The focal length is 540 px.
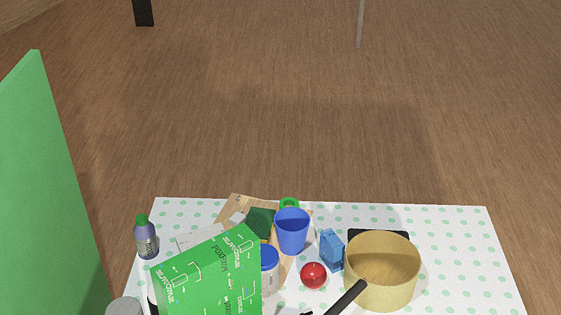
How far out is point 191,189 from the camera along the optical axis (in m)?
2.658

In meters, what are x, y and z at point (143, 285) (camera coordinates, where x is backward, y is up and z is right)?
(-1.276, -0.303, -0.323)

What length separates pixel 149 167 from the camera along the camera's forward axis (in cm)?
279.4

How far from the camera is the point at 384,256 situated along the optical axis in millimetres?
1335

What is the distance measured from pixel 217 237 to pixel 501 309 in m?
0.686

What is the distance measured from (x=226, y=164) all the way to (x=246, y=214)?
1.386 meters

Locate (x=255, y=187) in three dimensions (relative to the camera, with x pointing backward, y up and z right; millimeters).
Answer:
(-2670, -150, -125)

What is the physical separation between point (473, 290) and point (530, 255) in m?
1.226

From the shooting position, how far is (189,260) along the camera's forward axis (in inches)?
37.35

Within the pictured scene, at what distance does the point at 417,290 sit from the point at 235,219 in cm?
49.0

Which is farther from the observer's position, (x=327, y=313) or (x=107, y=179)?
(x=107, y=179)

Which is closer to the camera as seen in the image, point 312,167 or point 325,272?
point 325,272

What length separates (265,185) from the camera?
8.810 ft

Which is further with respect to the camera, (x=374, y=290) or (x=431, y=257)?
(x=431, y=257)

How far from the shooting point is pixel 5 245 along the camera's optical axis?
3.768 ft

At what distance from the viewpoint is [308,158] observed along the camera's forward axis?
2861mm

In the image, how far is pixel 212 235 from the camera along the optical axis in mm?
1370

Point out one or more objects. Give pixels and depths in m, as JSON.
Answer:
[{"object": "sponge", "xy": [261, 222], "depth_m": 1.408}, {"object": "bottle", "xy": [145, 237], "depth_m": 1.294}, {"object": "charger", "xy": [237, 218], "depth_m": 1.431}, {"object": "pot", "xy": [379, 267], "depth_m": 1.317}]
